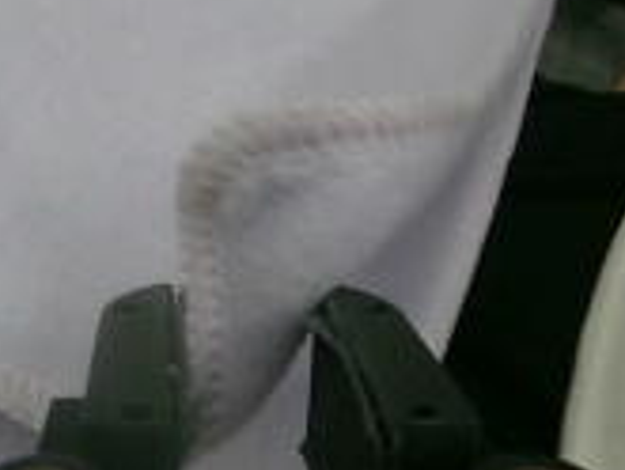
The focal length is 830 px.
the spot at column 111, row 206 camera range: 17.6 centimeters.
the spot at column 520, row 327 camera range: 28.3 centimeters.
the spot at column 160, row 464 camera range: 7.3 centimeters.
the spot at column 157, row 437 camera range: 7.3 centimeters.
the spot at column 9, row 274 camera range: 15.9 centimeters.
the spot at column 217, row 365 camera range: 10.6 centimeters.
